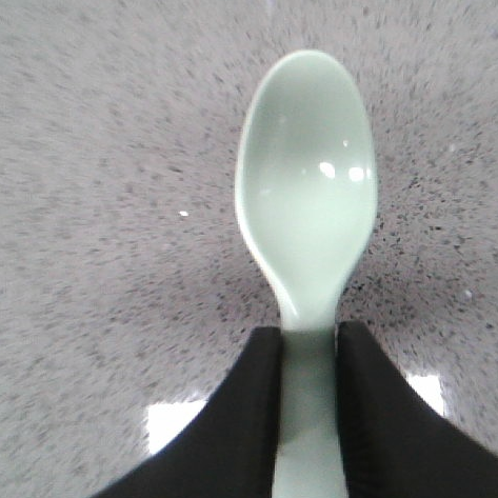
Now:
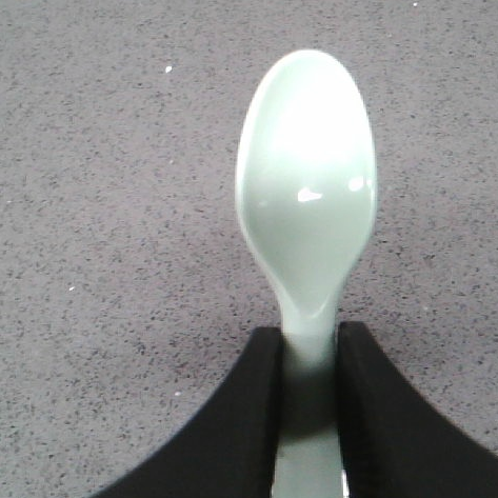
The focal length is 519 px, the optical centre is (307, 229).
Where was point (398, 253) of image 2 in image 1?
[455, 245]
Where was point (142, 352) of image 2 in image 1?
[99, 361]
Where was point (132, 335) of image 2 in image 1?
[86, 337]
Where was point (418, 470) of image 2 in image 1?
on the gripper
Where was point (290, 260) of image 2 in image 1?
moved
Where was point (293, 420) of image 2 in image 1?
moved
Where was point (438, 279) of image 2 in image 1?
out of view
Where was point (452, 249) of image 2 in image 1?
out of view
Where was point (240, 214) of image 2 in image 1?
moved
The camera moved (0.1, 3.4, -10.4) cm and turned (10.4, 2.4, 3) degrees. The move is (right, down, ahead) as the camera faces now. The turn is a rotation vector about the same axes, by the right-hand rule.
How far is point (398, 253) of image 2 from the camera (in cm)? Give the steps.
Match in image 1: (455, 245)
Lens distortion: small
Without the rotation = (455, 245) rotated by (-10.4, -2.4, -3) degrees = (438, 333)
Shift in y = 333 - 253 = 80 px
Pixels from centre = 333 - 229 = 104 px
Depth = (focal length * move down - pixels from centre * move ahead) / shift = (519 * 3.4 - 104 * (-10.4)) / 80 = (1764.6 - (-1081.6)) / 80 = 2846.2 / 80 = 35.6 cm
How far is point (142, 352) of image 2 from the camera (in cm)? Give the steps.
Match in image 1: (99, 361)
Lens distortion: small
Without the rotation = (99, 361) rotated by (-10.4, -2.4, -3) degrees = (68, 484)
Shift in y = 484 - 352 = 132 px
Pixels from centre = 484 - 229 = 255 px
Depth = (focal length * move down - pixels from centre * move ahead) / shift = (519 * 3.4 - 255 * (-10.4)) / 132 = (1764.6 - (-2652)) / 132 = 4416.6 / 132 = 33.5 cm
